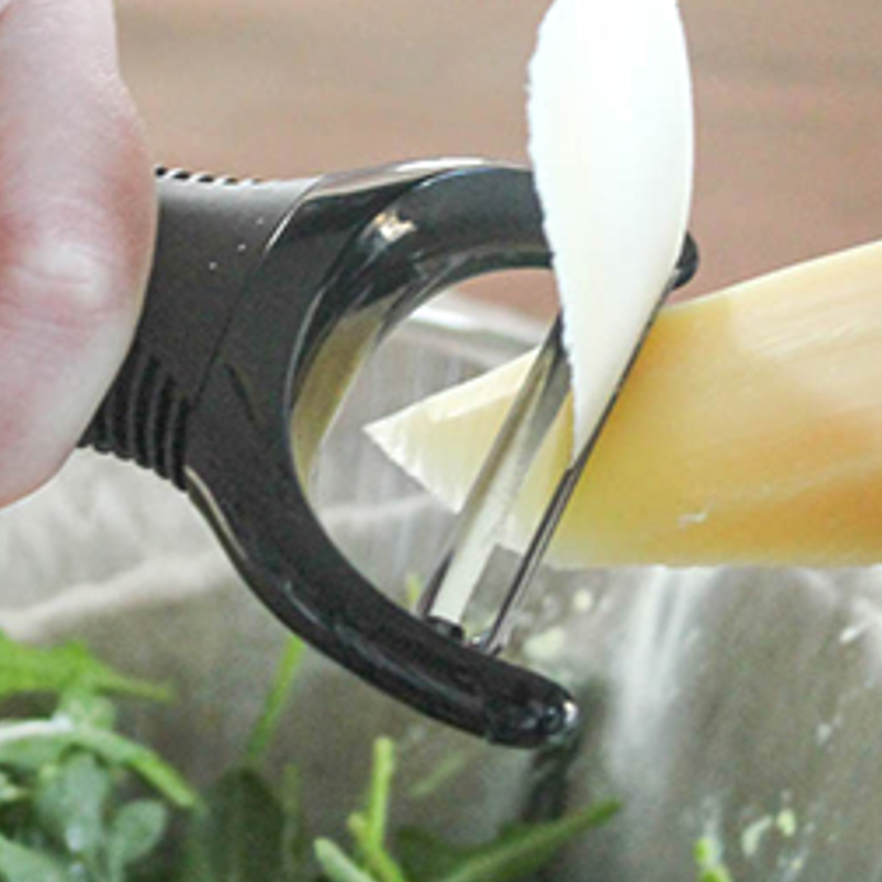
From the camera's point of view, which is nearer: the cheese shaving on blade seen at (x=610, y=152) or pixel (x=698, y=824)? Use a full sentence. Answer: The nearer to the camera, of the cheese shaving on blade seen at (x=610, y=152) and pixel (x=698, y=824), is the cheese shaving on blade seen at (x=610, y=152).
Check if pixel (x=806, y=827) is closer to camera than pixel (x=61, y=96). Write 1 for yes and 0 for no. Answer: 0
The cheese shaving on blade seen at (x=610, y=152) to the y-shaped vegetable peeler seen at (x=288, y=379), how far? Give it in mm. Use a full sentence. Answer: The distance from the cheese shaving on blade seen at (x=610, y=152) to the y-shaped vegetable peeler seen at (x=288, y=379) is 38 mm.
